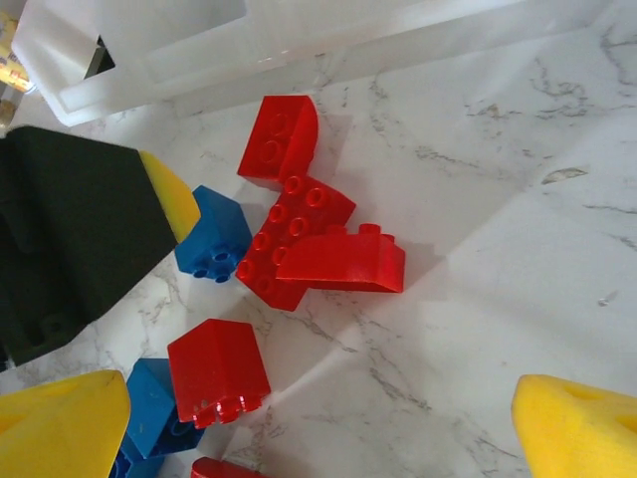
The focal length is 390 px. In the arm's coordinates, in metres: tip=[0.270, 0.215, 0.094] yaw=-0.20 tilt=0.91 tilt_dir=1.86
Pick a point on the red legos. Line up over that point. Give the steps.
Red legos: at (293, 239)
Spot straight below the gripper: (424, 389)
Error right in the picture ≈ -0.050 m
Error up in the picture ≈ 0.065 m
Picture right, in the arm's axes = (cos(yaw), sin(yaw)) = (cos(-0.20), sin(-0.20)) = (0.980, -0.199)
Picture up, in the arm's axes = (-sin(yaw), cos(yaw)) = (0.199, 0.980)
Move = error right × picture right + error up × picture up = -0.050 × (0.980, -0.199) + 0.065 × (0.199, 0.980) = (-0.036, 0.074) m
Goal = tip + move = (0.270, 0.215) + (-0.036, 0.074) = (0.234, 0.289) m
Distance to move = √((-0.036)² + 0.074²) = 0.082 m
Lined up before moving (within 0.02 m)? 0.082 ≥ 0.02, so no
